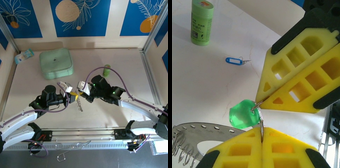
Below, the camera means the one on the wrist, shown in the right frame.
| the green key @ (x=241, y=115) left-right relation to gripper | left |
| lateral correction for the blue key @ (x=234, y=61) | left |
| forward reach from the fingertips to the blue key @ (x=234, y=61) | 32cm |
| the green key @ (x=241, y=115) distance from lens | 10cm |
